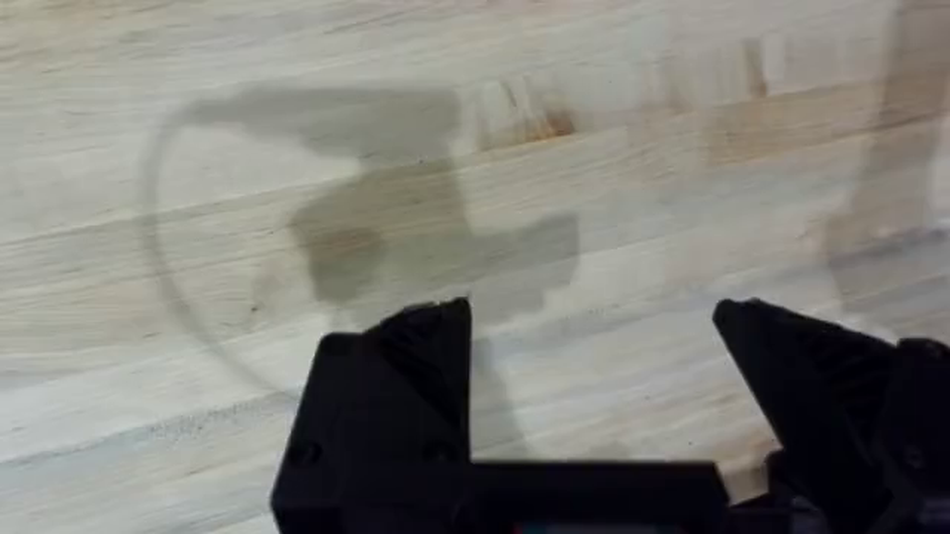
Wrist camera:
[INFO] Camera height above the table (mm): 384
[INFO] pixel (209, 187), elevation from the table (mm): 0
